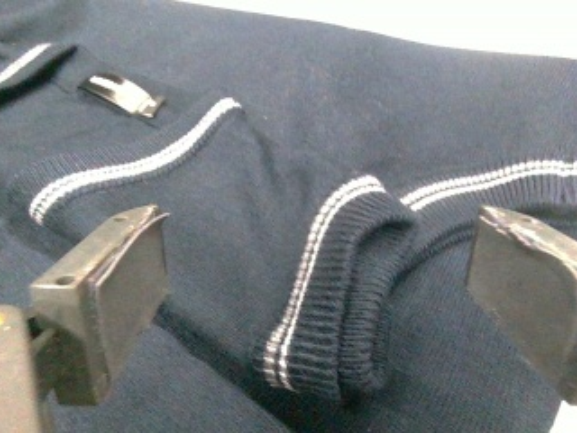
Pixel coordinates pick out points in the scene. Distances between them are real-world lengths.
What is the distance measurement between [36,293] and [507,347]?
131mm

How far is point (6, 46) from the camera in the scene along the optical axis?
0.28 metres

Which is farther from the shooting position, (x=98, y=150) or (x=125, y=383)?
(x=98, y=150)

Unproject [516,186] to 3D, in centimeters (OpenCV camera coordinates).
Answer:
(9.2, -1.2, 15.8)

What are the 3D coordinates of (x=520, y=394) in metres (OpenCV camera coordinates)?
(0.070, 0.054, 0.119)

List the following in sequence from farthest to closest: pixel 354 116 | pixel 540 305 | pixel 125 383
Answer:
pixel 354 116, pixel 125 383, pixel 540 305

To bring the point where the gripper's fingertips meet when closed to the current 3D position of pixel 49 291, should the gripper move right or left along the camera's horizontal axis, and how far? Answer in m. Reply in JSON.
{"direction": "left", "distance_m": 0.046}

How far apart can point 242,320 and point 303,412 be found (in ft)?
0.11

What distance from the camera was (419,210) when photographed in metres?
0.15

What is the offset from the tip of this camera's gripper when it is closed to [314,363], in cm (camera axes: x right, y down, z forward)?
(0.0, 3.6, 0.1)

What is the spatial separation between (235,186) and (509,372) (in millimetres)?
122

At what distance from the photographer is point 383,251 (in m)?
0.13

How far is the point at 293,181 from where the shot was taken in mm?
170

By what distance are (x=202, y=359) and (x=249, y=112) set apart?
13.5 centimetres

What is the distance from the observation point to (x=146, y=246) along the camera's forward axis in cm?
8.8

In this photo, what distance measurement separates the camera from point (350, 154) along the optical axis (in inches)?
7.10

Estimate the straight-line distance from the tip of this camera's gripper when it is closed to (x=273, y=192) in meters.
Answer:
0.06

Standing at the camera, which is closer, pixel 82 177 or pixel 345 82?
pixel 82 177

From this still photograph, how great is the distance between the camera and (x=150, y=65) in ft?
0.85

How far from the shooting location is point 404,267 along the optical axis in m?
0.14

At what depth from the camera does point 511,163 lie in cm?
16.6

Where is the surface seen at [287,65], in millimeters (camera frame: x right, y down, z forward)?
(-1, -93, 240)

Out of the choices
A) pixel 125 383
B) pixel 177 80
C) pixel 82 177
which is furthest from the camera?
pixel 177 80

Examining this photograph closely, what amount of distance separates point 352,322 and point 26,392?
8.9 centimetres

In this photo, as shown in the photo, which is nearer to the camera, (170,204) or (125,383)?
(125,383)

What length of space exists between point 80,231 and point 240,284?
0.07 metres

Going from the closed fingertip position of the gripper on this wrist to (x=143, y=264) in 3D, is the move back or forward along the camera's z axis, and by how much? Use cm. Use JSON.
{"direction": "back", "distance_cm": 2.6}
